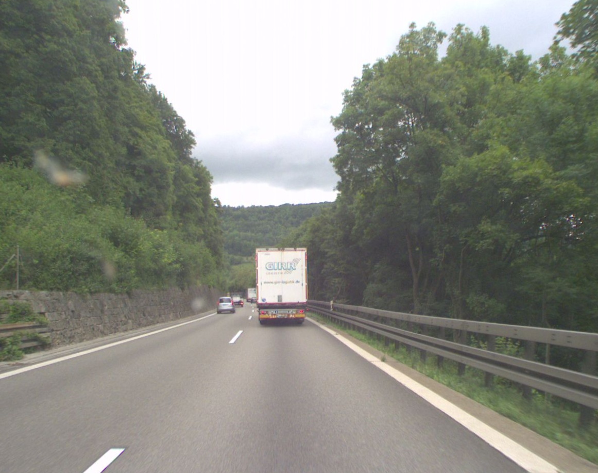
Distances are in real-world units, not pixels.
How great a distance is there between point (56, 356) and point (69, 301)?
4.02 m

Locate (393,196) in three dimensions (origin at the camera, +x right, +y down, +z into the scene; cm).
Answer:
(568, -226, 3096)

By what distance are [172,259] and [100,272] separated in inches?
578

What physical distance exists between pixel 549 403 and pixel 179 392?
214 inches

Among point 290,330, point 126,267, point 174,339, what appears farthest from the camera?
point 126,267

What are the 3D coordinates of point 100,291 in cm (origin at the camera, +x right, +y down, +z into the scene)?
(-816, 227, 2003)

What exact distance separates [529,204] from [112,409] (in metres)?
15.3

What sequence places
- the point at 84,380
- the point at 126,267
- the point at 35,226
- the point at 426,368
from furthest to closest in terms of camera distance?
the point at 126,267, the point at 35,226, the point at 426,368, the point at 84,380

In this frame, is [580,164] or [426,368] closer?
[426,368]

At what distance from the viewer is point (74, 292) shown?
1711 centimetres

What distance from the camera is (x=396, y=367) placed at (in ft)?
35.4

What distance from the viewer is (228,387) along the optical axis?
325 inches

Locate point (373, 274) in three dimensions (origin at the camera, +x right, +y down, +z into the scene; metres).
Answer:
(5.87, 3.09, 40.33)

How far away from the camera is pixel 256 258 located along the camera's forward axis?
78.7 ft

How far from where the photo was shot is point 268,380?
9010 millimetres

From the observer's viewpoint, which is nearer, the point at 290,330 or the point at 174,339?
the point at 174,339

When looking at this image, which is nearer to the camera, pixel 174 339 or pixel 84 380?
pixel 84 380

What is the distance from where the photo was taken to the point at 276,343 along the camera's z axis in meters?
16.3

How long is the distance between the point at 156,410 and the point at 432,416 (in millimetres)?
3623

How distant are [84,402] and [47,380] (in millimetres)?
2249

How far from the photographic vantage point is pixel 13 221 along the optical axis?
1624 cm

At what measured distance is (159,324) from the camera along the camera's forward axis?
27.8 metres

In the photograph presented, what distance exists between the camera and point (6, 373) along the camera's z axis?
9.64 meters
